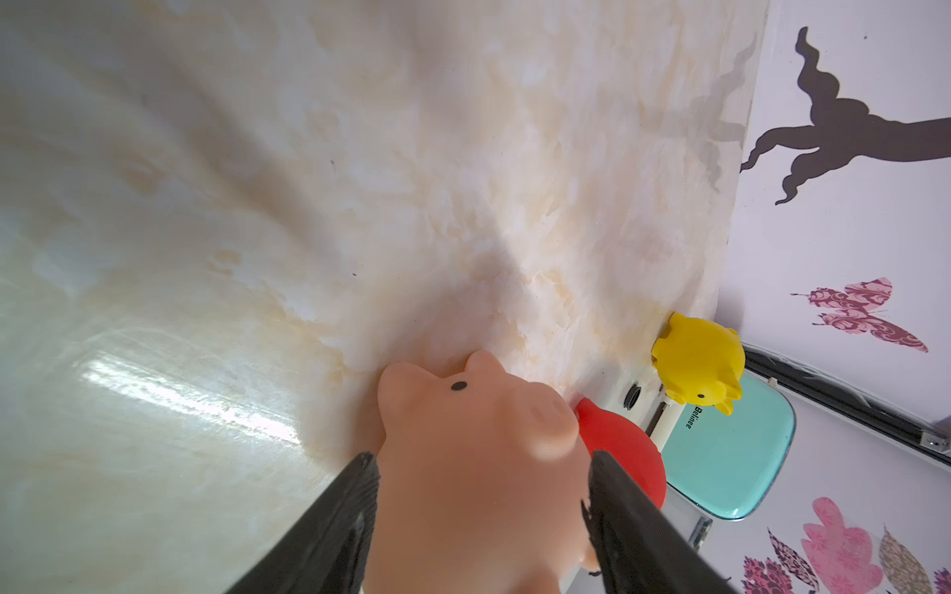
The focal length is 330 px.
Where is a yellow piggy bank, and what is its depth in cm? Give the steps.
Location: (698, 355)
Edge pixels: (689, 403), (709, 321)
Span in the image = √((709 − 689)² + (403 − 321)²) = 84 px
Actual span ≈ 11.1 cm
Distance = focal length × actual span ÷ span in the image = 330 × 11.1 ÷ 84 = 43.6 cm
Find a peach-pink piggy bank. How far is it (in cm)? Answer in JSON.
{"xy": [483, 461], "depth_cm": 11.8}
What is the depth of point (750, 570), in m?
0.670
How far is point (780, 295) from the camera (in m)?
0.674
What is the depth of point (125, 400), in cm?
10.0
